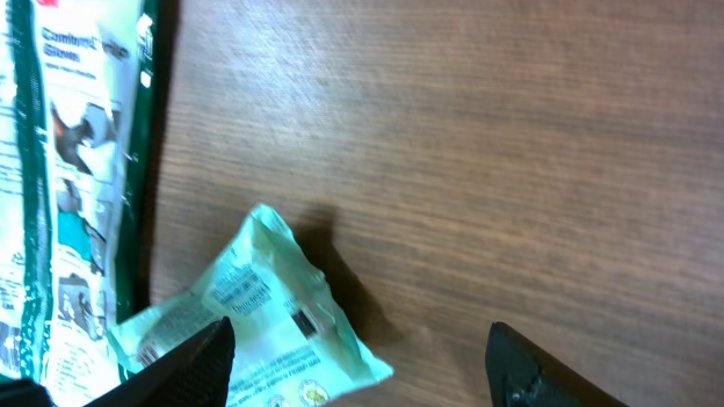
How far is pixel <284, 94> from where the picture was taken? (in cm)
Estimated at 15.6 centimetres.
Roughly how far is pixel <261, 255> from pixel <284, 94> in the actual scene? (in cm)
About 6.7 centimetres apart.
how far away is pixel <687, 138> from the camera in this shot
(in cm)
11.5 centimetres.
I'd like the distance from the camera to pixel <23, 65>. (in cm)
Around 18.2 centimetres.
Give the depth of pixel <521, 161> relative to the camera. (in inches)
The depth is 5.2 inches.
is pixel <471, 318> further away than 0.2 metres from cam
Nope
